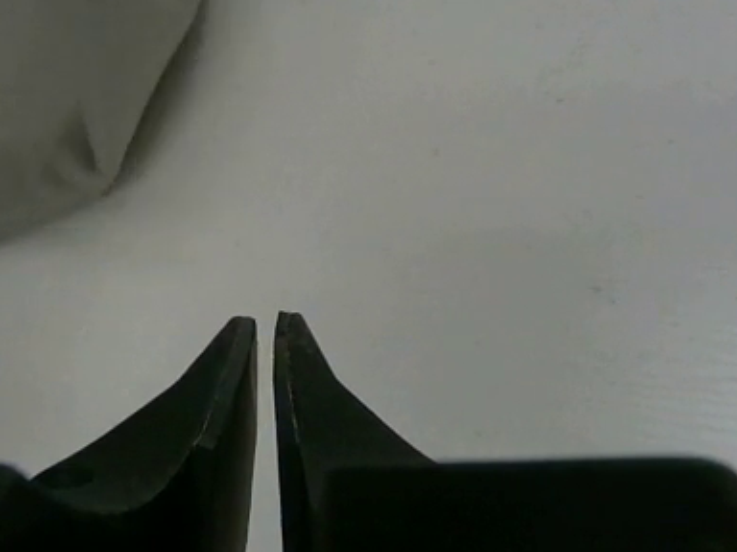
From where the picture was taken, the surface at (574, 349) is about 0.312 metres away.
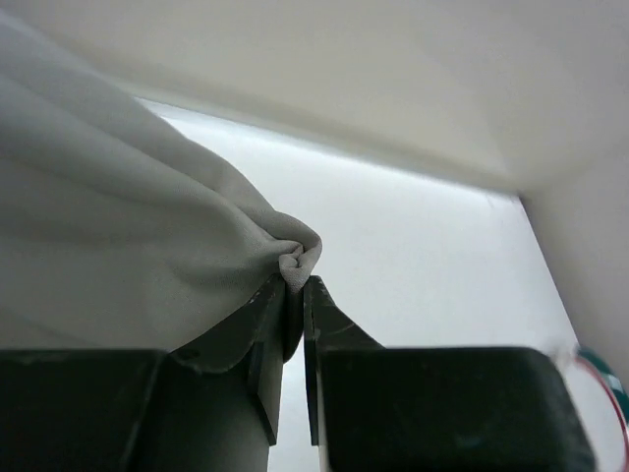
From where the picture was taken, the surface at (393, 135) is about 0.508 metres away.
